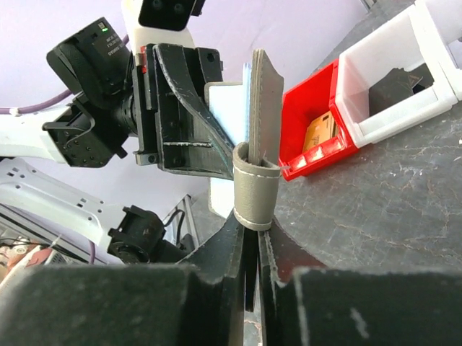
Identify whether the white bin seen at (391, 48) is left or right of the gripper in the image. right
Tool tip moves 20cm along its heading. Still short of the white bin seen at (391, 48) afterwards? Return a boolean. true
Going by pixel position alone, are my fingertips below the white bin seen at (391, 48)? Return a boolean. true
